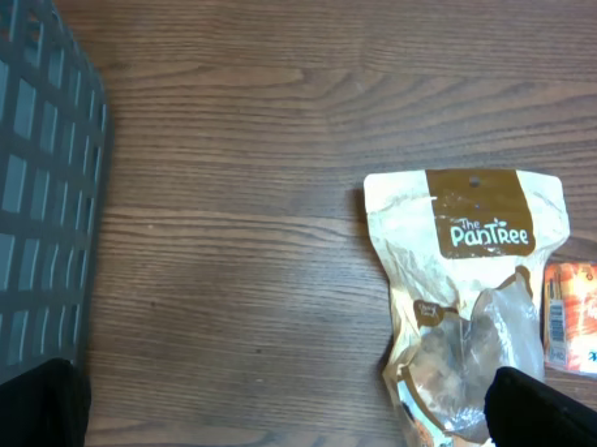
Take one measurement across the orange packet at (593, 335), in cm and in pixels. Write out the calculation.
Physical size ≈ 7.5 cm
Edges: (593, 265), (593, 374)
Apparent size = 374 - 265 = 109 px
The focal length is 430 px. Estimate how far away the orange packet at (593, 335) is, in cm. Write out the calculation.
Distance = focal length * physical size / apparent size = 430 * 7.5 / 109 = 29.6 cm
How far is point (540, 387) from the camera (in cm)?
8.0
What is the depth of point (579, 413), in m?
0.070
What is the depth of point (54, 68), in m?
0.227
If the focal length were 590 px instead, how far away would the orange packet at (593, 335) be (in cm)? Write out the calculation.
Distance = focal length * physical size / apparent size = 590 * 7.5 / 109 = 40.6 cm
